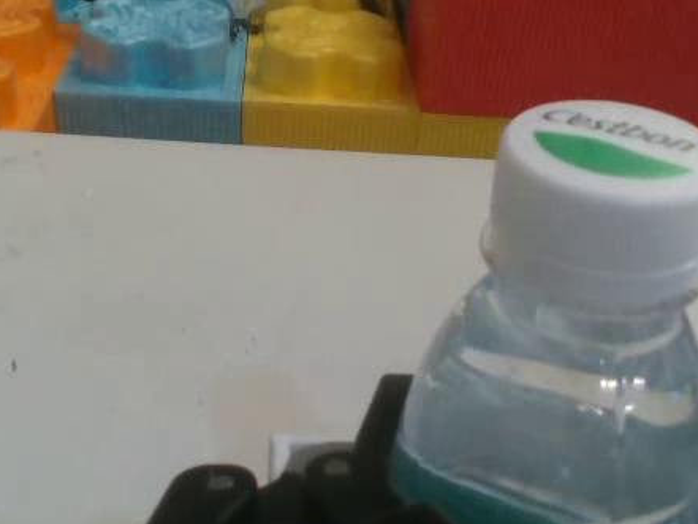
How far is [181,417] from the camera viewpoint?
34.8cm

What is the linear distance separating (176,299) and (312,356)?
0.216 ft

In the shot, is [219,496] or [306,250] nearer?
[219,496]

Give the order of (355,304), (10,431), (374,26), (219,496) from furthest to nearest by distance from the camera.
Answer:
(374,26) → (355,304) → (10,431) → (219,496)

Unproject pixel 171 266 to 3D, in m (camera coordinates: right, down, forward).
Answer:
(-0.078, 0.002, 0.424)

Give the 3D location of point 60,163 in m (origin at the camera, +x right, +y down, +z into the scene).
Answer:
(-0.146, -0.050, 0.486)

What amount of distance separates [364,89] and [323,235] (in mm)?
372

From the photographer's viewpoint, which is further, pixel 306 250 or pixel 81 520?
pixel 306 250

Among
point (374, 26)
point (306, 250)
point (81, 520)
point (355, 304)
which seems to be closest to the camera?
point (81, 520)

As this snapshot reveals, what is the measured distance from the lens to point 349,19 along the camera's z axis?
0.858 metres

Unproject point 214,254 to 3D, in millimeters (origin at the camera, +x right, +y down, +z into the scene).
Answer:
(-61, -4, 435)

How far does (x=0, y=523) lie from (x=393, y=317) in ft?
0.577

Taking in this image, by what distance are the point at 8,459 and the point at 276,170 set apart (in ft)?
0.741

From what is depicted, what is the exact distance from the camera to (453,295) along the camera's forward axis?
0.427 metres

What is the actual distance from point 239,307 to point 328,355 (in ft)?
0.153

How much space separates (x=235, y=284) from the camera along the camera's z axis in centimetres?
41.8

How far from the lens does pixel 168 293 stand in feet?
1.337

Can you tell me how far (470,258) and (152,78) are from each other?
0.429m

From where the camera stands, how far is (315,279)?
42.7cm

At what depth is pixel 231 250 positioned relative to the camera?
0.439m

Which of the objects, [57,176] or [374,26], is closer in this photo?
[57,176]

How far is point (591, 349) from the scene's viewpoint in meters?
0.141

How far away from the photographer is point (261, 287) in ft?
1.370
